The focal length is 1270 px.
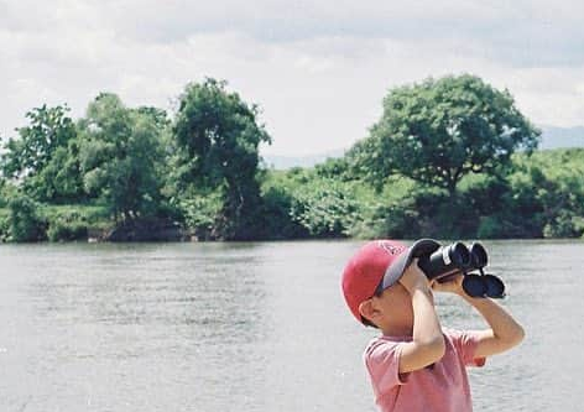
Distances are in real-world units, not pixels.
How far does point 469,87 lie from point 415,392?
2876 inches

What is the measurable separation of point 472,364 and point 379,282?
0.55 metres

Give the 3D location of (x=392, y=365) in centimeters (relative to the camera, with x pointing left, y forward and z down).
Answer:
(-37, 467, 59)

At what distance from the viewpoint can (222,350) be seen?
22.8m

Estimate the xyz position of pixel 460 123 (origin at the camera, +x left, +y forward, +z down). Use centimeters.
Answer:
(-993, 7468, -489)

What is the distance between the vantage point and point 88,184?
262 feet

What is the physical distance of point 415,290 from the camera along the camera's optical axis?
4.67m

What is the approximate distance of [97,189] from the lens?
81.5m

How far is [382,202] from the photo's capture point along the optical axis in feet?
247

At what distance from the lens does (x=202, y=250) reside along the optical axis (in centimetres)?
6688

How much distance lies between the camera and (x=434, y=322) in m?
4.57

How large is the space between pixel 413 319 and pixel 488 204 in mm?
68859

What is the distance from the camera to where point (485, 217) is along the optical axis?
7193 cm

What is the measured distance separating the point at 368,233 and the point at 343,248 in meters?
8.69

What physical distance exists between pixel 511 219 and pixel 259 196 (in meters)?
17.0

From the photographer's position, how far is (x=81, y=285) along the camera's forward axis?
4155 centimetres

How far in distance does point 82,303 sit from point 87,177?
153ft

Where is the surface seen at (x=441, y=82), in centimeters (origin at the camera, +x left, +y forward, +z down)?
(-913, 7796, -758)
